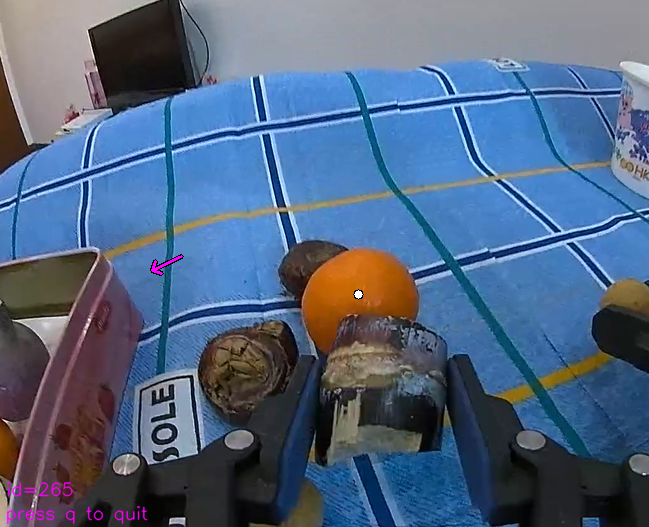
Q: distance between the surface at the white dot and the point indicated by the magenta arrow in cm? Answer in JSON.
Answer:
{"value_cm": 14.5}
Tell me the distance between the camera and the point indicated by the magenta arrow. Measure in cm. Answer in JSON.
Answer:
{"value_cm": 22.2}
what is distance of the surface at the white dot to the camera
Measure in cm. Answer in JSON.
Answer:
{"value_cm": 14.0}
